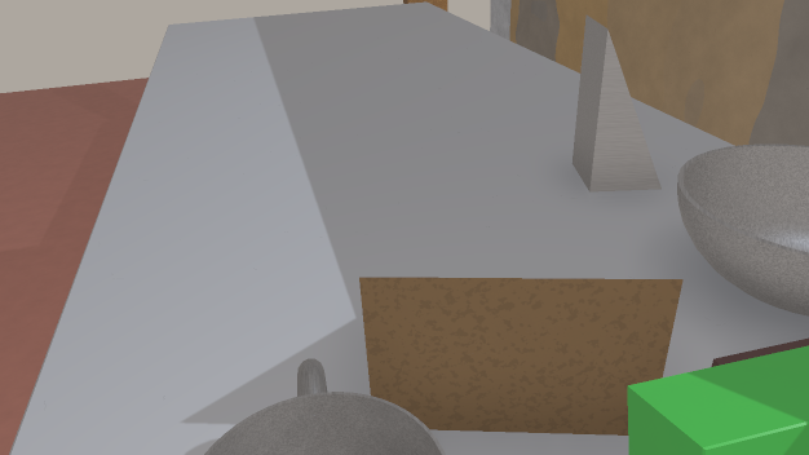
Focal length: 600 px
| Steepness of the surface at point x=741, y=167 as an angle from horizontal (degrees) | 73 |
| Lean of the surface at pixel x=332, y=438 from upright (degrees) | 4 |
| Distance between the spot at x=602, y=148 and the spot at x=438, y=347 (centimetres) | 26.6 |
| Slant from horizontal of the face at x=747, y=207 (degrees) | 49 |
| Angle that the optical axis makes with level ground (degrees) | 29 |
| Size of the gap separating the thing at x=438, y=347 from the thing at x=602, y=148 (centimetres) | 13.9 |
